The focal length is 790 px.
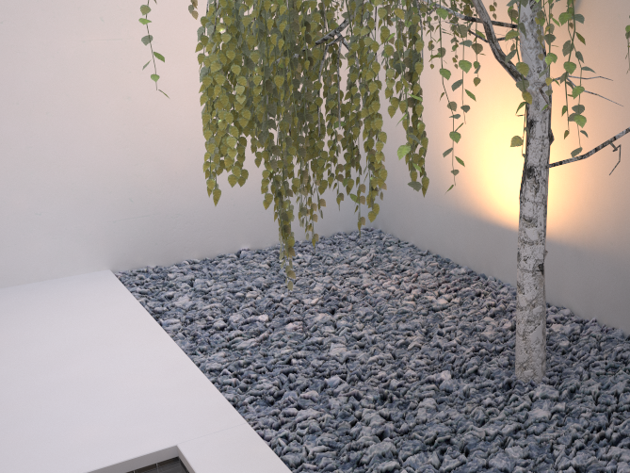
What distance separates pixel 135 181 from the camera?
4.50m

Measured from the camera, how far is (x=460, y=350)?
306 cm

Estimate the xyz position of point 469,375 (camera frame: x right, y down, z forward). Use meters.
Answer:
(0.55, 0.50, 2.84)

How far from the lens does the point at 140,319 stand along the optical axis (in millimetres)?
3720

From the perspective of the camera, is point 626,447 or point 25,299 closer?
point 626,447

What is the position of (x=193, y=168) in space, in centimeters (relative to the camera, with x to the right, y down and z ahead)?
(-62, -36, 460)

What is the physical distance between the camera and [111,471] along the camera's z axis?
98.7 inches

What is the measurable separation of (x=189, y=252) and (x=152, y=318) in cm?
99

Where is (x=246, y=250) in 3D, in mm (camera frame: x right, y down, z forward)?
(-367, 81, 4774)

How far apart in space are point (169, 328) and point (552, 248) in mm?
1659

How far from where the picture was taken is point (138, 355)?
3.31 m

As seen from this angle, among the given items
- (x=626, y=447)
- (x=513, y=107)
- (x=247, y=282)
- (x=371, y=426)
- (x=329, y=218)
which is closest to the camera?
(x=626, y=447)

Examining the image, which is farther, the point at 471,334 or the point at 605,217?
the point at 471,334

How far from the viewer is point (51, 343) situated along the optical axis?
11.7ft

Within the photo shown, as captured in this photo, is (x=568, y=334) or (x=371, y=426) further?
(x=568, y=334)

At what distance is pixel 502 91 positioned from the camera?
11.7 feet

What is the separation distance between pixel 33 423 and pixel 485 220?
2.06 meters

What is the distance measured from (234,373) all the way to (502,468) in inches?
47.9

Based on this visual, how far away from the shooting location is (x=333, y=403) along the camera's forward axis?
9.01 ft

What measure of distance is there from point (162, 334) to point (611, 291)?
1.84m

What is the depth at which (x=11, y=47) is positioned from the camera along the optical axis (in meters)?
4.19

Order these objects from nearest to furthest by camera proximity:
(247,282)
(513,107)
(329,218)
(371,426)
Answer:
(371,426), (513,107), (247,282), (329,218)

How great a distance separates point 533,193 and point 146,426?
1.42 m
